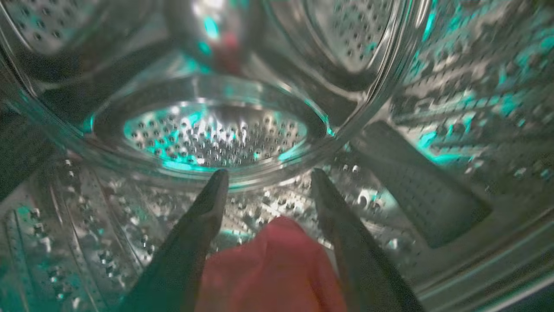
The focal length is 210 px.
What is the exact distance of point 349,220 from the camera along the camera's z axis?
0.072m

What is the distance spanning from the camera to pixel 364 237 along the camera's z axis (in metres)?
0.066

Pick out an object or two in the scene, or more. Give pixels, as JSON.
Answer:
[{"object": "bright red cloth garment", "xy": [272, 269]}, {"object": "shiny metal drum", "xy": [216, 134]}]

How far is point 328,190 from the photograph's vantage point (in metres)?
0.087

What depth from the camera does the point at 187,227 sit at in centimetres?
7.2
